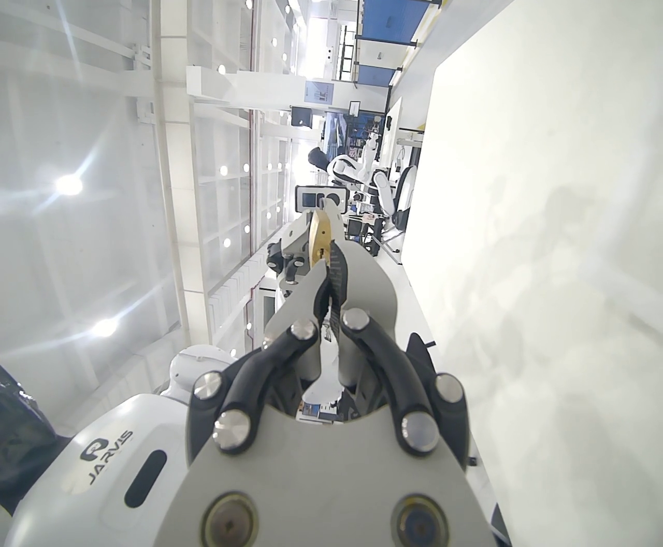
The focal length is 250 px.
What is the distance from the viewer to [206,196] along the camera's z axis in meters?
4.32

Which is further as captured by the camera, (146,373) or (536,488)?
(146,373)

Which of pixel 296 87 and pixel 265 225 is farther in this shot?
pixel 265 225

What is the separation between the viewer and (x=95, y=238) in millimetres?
2716

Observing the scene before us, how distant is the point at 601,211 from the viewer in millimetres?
199

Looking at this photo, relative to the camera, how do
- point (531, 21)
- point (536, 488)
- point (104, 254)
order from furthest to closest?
point (104, 254), point (531, 21), point (536, 488)

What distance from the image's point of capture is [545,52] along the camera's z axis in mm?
267

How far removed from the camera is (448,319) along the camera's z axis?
0.47m

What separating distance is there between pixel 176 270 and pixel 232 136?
2.77 metres

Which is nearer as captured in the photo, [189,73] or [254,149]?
[189,73]

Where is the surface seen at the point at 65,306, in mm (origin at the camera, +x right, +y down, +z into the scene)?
(-2863, 460, 2472)

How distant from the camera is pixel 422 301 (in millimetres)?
624

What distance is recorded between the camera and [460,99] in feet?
1.67

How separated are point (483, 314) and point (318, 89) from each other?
15.152ft

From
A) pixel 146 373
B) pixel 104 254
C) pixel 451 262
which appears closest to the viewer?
pixel 451 262

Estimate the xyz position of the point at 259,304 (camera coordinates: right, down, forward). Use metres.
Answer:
(-1.685, 0.959, 5.834)

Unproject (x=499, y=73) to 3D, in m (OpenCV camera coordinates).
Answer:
(0.264, -0.298, 0.368)

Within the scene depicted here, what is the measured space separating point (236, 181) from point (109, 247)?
2.79 m

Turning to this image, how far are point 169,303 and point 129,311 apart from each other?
26.94 inches

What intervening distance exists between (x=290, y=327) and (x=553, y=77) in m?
0.39

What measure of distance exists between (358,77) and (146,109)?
374.3cm

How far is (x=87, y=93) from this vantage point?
2381mm

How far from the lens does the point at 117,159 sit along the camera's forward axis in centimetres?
284.3
